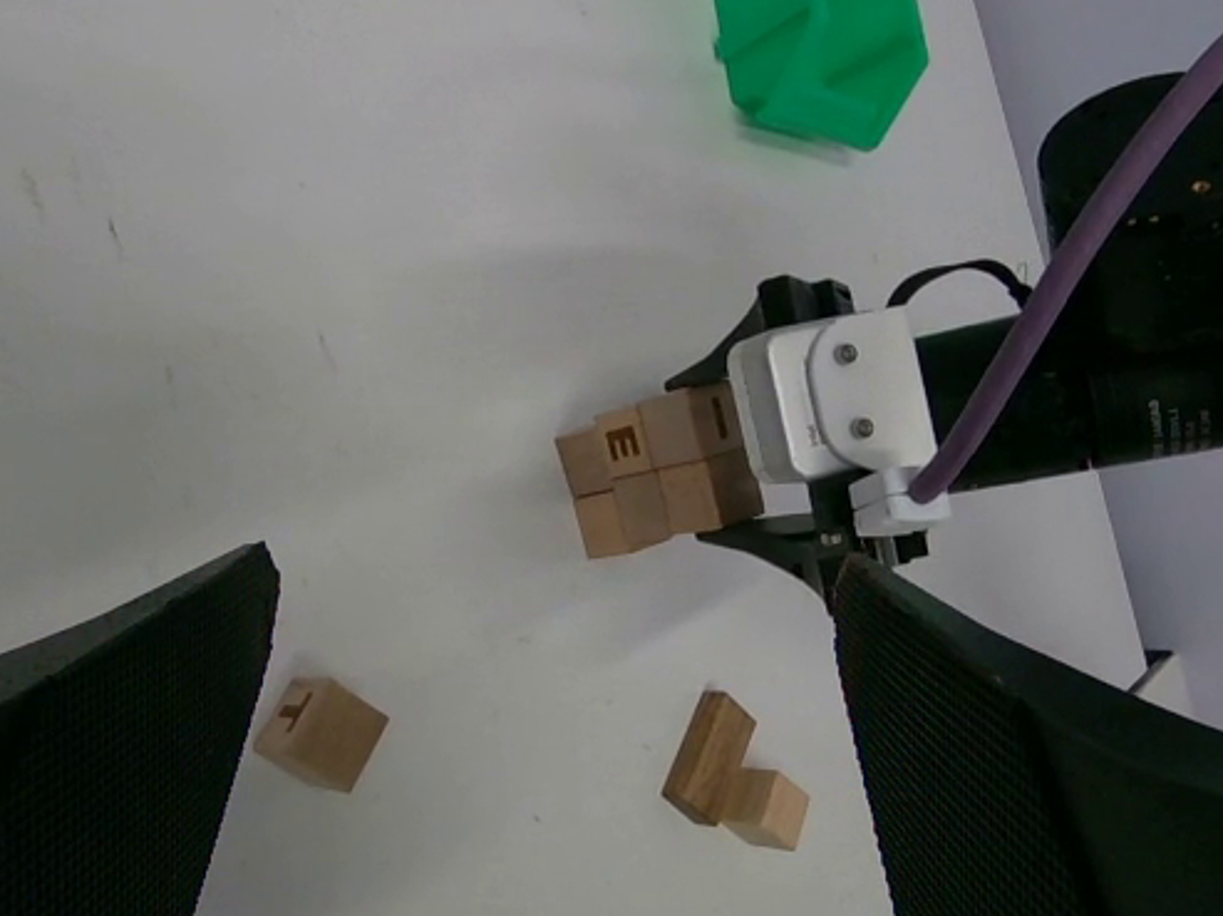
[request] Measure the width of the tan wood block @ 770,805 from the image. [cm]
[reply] roughly 4.1 cm
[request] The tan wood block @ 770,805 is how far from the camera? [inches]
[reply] roughly 18.8 in
